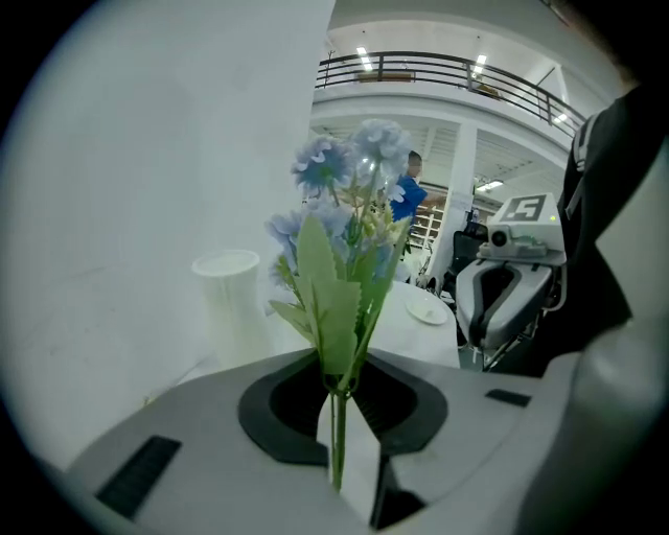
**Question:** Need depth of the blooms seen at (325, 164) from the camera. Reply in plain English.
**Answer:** 9.8 cm or so.

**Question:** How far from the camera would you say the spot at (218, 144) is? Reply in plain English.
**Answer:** I'd estimate 19.0 cm.

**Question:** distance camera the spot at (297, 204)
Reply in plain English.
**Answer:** Estimated at 43.8 cm.

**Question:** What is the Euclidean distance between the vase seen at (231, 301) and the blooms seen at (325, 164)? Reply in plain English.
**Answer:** That's roughly 16.0 cm.

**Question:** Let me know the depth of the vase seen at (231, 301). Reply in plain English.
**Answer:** Around 15.0 cm.

